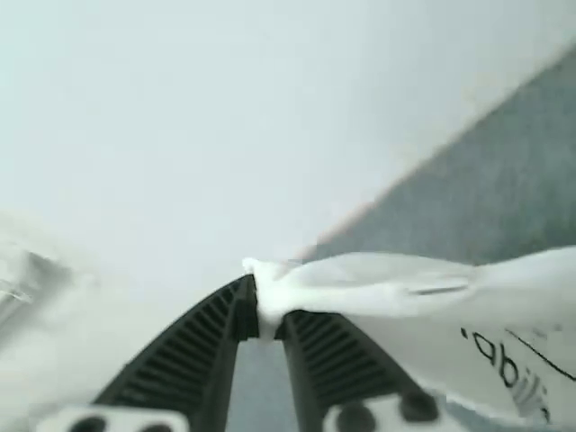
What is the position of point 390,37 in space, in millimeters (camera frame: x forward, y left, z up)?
(414, -105, 183)

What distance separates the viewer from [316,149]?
1.553 feet

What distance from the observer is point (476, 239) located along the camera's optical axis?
42.9 centimetres

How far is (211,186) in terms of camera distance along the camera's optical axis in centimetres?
46.5

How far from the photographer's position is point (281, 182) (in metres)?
0.488

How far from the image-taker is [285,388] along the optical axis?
0.474 meters

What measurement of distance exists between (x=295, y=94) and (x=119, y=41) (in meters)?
0.171

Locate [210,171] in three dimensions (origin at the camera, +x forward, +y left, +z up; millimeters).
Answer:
(453, 85, 51)

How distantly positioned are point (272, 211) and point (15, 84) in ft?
0.949

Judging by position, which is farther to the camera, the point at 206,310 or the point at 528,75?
the point at 528,75

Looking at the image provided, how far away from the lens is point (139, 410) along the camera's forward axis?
0.256ft

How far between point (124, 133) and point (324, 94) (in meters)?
0.208

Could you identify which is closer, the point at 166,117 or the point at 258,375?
the point at 166,117

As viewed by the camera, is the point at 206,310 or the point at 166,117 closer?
the point at 206,310

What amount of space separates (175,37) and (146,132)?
0.097 metres

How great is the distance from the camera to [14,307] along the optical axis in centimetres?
48.5

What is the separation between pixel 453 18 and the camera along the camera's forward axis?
41.7 centimetres

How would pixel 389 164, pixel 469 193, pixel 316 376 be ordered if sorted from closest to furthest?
pixel 316 376
pixel 469 193
pixel 389 164

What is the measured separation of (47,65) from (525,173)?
0.473 metres

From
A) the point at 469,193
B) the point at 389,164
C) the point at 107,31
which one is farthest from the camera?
the point at 389,164

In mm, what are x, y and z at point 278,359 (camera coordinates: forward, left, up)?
(502, 10, -175)

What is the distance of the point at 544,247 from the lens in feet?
1.259

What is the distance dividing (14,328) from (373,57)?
536mm
